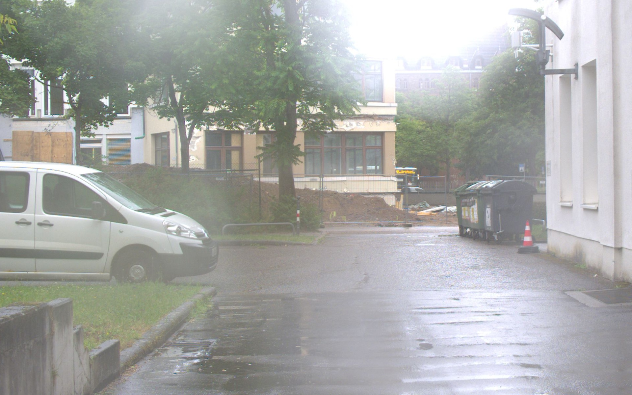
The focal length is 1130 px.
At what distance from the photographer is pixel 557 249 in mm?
21650

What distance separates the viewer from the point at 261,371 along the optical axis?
31.5 ft

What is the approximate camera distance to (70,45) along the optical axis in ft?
102

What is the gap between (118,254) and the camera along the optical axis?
15890 mm

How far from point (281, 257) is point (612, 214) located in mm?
7730

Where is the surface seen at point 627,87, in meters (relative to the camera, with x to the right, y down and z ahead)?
(4.34, -1.46, 15.60)

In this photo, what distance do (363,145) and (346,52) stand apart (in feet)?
106

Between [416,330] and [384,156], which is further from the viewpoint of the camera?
[384,156]

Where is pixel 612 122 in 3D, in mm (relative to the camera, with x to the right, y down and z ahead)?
(4321, -1012, 16309)

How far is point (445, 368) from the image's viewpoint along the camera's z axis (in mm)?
9644

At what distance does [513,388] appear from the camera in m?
8.69

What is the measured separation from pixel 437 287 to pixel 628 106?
143 inches

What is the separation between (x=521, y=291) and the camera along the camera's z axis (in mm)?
15205

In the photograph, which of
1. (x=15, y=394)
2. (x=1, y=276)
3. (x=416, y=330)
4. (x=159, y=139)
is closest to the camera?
(x=15, y=394)

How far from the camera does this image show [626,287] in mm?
15393

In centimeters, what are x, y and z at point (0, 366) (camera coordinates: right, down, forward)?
(-170, 93, 611)

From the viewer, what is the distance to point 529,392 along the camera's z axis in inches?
332

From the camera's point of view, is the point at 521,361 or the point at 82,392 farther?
the point at 521,361

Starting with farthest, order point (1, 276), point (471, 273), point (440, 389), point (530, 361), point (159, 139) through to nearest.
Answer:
point (159, 139), point (471, 273), point (1, 276), point (530, 361), point (440, 389)

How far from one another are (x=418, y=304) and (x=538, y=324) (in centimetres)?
232

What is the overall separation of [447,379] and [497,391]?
0.77 metres

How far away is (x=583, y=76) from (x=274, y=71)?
19162 mm

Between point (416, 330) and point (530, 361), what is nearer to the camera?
point (530, 361)
